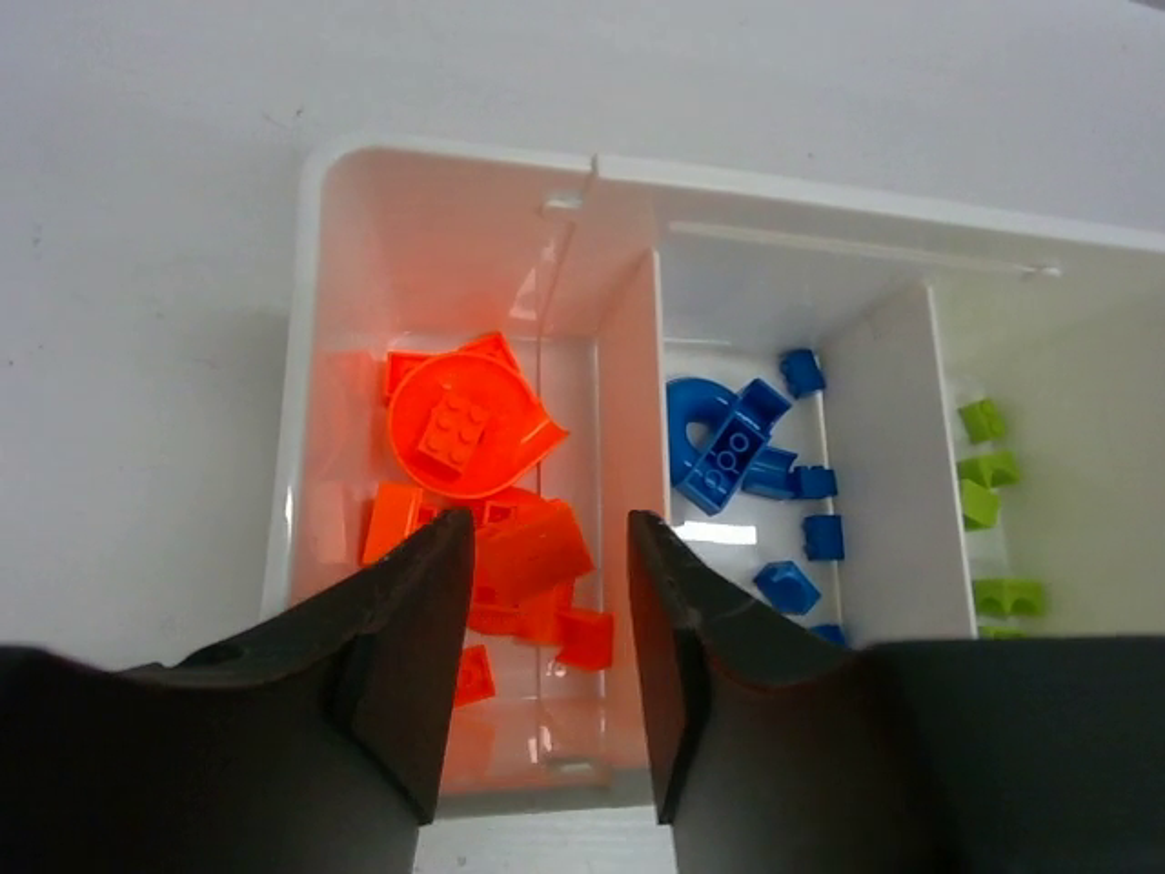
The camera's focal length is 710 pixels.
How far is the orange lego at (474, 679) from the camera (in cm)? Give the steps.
Real span ≈ 1.6 cm
Opposite edges: (474, 647), (474, 701)
Apparent span = 701 - 647 = 54 px
Distance from the camera = focal length × real span / apparent span = 710 × 1.6 / 54 = 21.0 cm
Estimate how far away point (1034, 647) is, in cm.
3.4
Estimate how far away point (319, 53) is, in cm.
26.3
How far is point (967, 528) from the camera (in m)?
0.26
